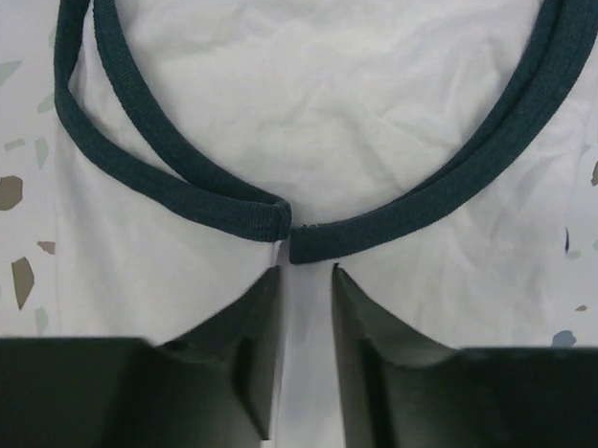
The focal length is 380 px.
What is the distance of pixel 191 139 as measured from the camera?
0.183 m

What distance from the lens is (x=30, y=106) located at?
0.185 meters

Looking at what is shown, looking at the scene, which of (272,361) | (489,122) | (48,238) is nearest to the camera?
(272,361)

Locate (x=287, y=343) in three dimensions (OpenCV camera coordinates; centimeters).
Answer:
(-0.6, 6.0, 18.9)

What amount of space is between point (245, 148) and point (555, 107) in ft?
0.459

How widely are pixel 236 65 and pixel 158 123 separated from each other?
0.046 m

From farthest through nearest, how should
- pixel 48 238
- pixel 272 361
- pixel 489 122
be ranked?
pixel 48 238
pixel 489 122
pixel 272 361

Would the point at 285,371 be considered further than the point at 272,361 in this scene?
Yes

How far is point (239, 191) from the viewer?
177mm

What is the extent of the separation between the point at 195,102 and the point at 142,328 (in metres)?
0.116

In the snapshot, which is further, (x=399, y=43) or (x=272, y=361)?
(x=399, y=43)

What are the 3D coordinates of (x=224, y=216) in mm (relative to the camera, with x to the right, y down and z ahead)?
(-32, -3, 164)

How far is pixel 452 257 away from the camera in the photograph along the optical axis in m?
0.183

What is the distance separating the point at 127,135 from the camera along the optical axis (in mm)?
184

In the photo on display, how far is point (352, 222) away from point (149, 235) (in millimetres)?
100

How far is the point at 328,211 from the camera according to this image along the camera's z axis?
0.183 m

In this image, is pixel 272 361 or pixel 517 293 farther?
pixel 517 293

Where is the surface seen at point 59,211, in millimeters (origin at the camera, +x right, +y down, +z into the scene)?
(-119, -6, 189)

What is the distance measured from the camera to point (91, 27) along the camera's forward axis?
0.181 meters

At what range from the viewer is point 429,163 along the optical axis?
0.589ft

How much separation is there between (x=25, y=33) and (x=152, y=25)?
61 millimetres

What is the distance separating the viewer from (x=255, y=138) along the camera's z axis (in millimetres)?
182

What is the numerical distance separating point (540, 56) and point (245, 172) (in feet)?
0.470
